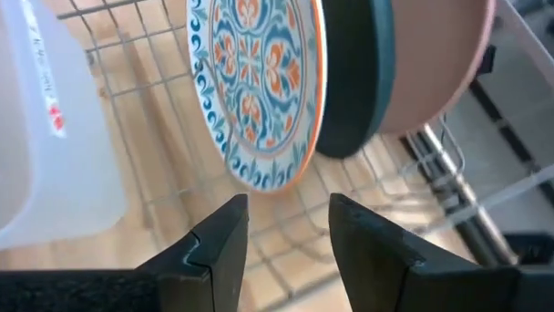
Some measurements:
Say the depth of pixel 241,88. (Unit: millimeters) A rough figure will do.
232

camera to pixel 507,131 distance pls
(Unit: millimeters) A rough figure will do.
1359

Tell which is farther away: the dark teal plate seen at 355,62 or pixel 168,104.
pixel 168,104

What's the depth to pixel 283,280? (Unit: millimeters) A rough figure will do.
268

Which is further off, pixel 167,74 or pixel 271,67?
pixel 167,74

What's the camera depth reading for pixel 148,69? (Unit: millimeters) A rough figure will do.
320

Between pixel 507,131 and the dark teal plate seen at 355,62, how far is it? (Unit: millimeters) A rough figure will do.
1571

